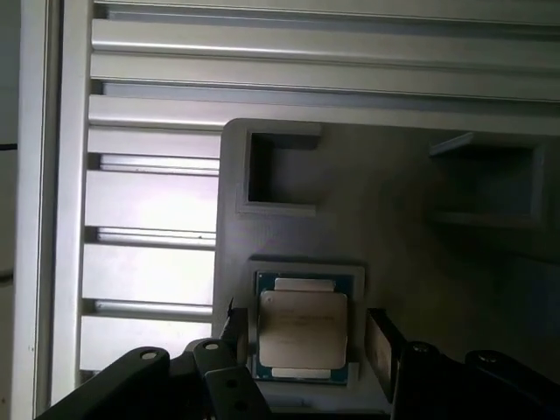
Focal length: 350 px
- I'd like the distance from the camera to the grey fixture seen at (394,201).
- 177 mm
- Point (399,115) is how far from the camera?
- 182 mm
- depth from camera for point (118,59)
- 182 mm
